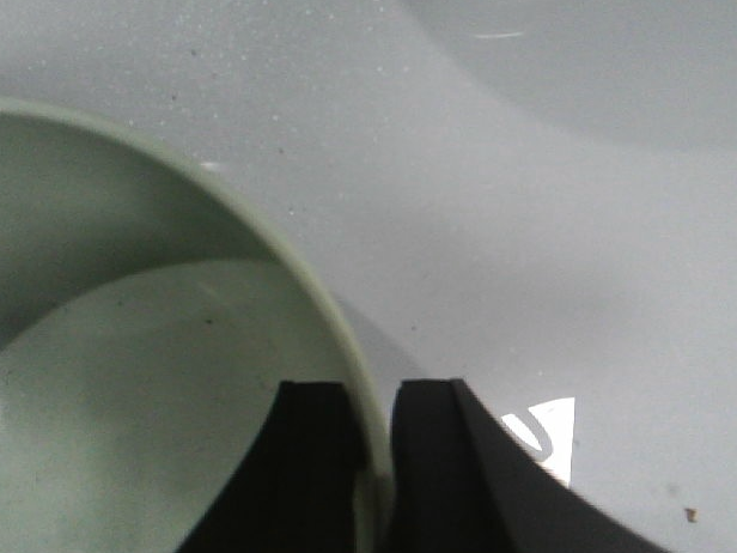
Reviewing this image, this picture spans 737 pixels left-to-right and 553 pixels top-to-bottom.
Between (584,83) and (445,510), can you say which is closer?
(445,510)

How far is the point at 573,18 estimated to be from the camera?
0.146m

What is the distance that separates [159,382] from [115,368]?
0.012 m

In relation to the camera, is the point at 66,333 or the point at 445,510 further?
the point at 66,333

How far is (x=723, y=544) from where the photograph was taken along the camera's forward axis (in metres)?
0.156

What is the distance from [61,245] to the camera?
14.3cm

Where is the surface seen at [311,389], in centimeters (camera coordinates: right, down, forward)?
(-1.0, 2.1, 10.9)

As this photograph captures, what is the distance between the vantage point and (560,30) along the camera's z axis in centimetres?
14.6

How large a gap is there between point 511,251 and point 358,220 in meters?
0.040

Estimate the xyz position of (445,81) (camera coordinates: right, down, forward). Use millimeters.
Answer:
(19, -49, 148)

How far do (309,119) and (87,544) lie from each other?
0.123m

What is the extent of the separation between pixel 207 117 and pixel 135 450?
0.087 m

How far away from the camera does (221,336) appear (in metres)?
0.151

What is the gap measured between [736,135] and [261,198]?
119 mm

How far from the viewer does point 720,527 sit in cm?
15.6

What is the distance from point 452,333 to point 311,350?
0.037 m

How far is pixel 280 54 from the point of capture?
5.84 inches

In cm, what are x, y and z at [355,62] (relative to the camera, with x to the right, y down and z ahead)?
(-0.3, -5.4, 14.8)

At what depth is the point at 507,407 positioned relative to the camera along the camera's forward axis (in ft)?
0.508

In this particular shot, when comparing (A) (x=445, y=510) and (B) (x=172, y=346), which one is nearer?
(A) (x=445, y=510)

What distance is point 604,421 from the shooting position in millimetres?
154
